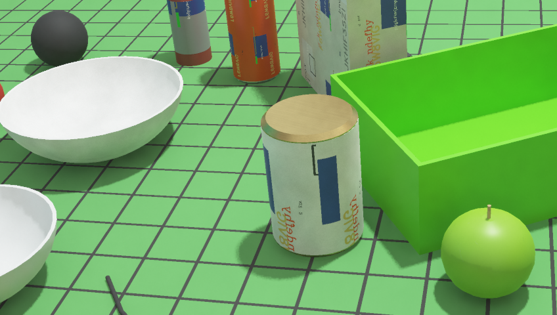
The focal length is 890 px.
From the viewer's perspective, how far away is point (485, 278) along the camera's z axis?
1.993 ft

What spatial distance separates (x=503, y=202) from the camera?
2.269ft

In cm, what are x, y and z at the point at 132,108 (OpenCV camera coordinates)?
(-15.4, -5.1, 93.6)

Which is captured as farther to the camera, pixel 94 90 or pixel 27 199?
pixel 94 90

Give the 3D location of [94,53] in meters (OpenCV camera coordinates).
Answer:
(-0.228, -0.129, 1.101)

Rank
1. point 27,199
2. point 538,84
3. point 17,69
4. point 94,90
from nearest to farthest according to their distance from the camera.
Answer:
point 27,199
point 538,84
point 94,90
point 17,69

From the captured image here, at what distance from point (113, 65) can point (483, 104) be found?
0.387m

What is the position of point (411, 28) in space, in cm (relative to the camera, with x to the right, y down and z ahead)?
(16.1, -15.7, 108.0)

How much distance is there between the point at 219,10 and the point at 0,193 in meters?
0.526

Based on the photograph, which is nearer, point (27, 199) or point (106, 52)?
point (27, 199)

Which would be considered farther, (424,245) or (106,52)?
(106,52)

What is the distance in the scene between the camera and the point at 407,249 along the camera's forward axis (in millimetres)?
697

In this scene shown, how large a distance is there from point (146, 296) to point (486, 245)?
10.07 inches

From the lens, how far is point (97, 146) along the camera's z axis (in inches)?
31.68

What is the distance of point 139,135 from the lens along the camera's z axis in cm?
82.1

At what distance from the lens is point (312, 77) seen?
95.0cm

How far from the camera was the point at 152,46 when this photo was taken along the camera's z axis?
110.3 cm

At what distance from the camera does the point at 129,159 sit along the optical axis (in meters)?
0.862

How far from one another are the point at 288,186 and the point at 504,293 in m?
0.174

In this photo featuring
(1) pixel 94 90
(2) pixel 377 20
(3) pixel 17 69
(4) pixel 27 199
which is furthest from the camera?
(3) pixel 17 69

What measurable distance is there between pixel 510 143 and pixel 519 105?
0.734ft

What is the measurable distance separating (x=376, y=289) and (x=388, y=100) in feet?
0.742

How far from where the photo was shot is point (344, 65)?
0.839 metres
